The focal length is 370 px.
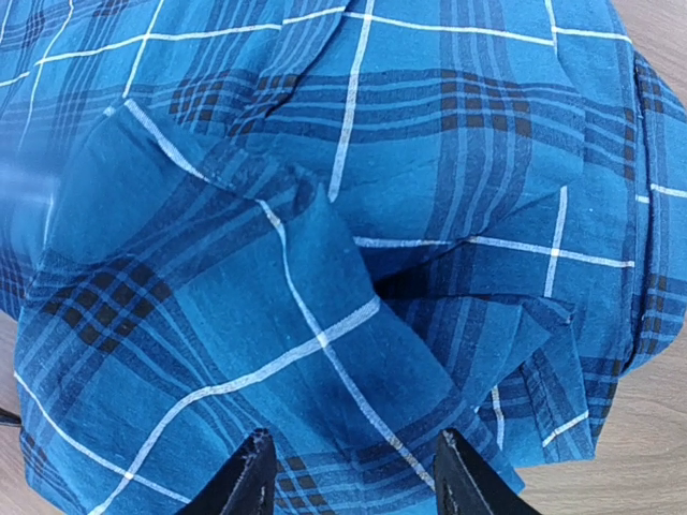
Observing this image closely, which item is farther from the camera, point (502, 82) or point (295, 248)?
point (502, 82)

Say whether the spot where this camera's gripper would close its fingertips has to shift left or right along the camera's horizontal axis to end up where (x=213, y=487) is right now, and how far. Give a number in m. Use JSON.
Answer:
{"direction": "left", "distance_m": 0.030}

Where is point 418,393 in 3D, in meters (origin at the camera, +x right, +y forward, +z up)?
(0.021, 0.104, -0.042)

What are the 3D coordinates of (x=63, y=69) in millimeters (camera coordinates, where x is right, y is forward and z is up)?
(-224, 198, 146)

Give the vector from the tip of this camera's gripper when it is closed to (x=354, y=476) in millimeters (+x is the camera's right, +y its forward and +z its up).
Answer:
(0, 18, -22)

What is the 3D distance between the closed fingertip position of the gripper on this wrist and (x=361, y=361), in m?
0.027

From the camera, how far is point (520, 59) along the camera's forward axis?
0.471ft

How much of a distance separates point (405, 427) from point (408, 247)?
0.189ft

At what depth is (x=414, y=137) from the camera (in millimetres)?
121

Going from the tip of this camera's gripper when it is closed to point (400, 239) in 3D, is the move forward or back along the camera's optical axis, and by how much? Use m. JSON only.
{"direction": "forward", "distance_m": 0.023}

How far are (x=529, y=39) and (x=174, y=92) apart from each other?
0.639 feet

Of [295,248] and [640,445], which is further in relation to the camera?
[640,445]

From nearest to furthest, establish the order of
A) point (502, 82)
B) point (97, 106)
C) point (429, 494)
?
point (429, 494) < point (502, 82) < point (97, 106)

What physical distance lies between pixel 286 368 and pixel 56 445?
115mm

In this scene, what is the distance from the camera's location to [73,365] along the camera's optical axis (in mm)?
113

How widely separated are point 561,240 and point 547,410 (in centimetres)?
7.3

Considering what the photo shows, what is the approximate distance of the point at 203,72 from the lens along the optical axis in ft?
0.586

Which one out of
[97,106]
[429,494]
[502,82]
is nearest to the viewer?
[429,494]

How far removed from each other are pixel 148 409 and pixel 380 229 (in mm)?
115

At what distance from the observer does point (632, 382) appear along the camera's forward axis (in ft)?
0.454

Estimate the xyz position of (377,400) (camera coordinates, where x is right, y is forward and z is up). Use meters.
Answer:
(0.009, 0.106, -0.045)

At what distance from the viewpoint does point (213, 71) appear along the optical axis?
0.176 metres

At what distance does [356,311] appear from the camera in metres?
0.107

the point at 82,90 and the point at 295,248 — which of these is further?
the point at 82,90

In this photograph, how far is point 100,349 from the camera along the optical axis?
4.71 inches

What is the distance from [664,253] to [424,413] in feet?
0.446

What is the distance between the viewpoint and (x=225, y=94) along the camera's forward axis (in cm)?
16.6
